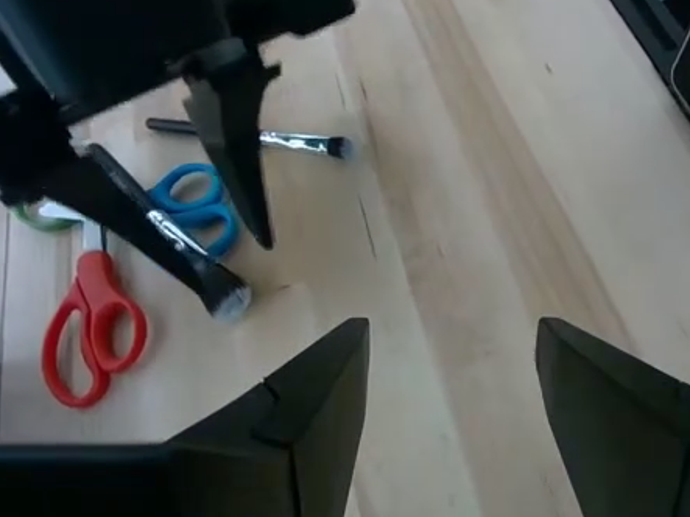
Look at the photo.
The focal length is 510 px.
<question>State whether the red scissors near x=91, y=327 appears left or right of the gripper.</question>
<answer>left</answer>
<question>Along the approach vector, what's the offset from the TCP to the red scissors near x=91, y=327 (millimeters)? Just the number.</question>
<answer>123</answer>
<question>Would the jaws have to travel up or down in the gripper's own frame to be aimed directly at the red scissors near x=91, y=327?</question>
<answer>down</answer>
